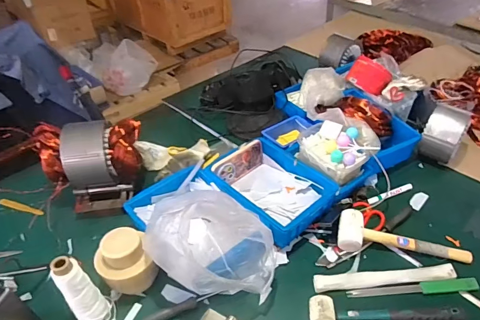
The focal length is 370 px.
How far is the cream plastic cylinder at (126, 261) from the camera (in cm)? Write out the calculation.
Edge pixels: (126, 226), (126, 294)
True size ≈ 13.3 cm
Apparent size = 294 - 226 = 68 px
Distance from the camera = focal length * true size / apparent size = 370 * 13.3 / 68 = 72.4 cm
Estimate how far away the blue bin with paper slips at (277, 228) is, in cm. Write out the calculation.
Edge pixels: (230, 152), (308, 227)
True size ≈ 26.6 cm
Apparent size = sqrt((308 - 230)^2 + (227 - 152)^2) = 108 px
Distance from the camera = focal length * true size / apparent size = 370 * 26.6 / 108 = 91.1 cm
